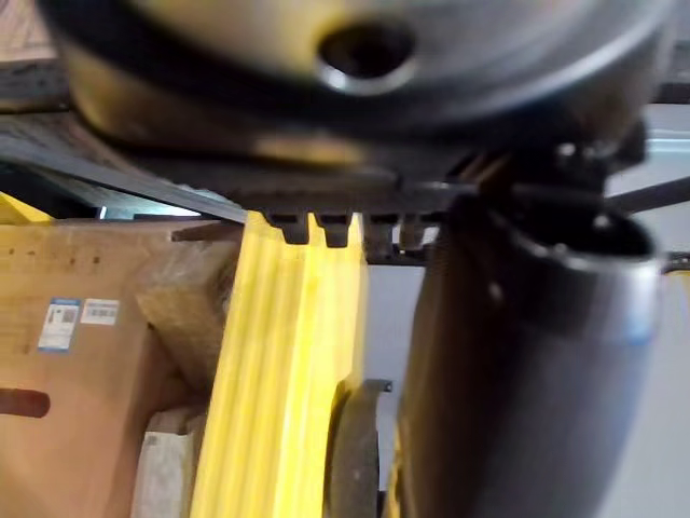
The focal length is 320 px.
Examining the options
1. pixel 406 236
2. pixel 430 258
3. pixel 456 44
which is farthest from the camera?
pixel 406 236

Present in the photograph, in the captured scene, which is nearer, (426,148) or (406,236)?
(426,148)

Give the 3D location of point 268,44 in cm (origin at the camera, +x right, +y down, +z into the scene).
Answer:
(-1.2, -3.1, 4.3)

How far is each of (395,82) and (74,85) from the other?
0.047 m

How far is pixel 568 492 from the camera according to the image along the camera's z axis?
5.2 cm

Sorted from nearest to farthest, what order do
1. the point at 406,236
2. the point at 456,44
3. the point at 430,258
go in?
the point at 456,44
the point at 430,258
the point at 406,236

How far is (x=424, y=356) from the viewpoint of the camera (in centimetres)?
6.5

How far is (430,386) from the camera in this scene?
6.3 cm

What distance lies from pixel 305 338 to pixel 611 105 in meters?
0.176

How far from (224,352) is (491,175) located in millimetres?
184

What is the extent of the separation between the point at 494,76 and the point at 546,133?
0.038ft

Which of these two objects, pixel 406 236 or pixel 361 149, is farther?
pixel 406 236

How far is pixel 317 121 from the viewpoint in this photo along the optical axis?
0.048 meters

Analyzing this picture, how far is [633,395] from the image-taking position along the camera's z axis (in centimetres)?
4.8

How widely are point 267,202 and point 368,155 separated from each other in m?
0.026

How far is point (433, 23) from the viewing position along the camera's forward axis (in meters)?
0.041

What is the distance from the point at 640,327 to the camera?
4.5cm

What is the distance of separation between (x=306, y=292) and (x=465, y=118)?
0.536 ft

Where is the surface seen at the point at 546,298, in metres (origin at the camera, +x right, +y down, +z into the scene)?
(0.025, 0.003, 0.044)

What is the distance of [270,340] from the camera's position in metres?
0.191

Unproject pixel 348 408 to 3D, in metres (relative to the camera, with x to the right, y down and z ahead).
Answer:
(-0.011, 0.123, 0.307)

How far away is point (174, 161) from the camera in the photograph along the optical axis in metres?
0.054

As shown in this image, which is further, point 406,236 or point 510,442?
point 406,236
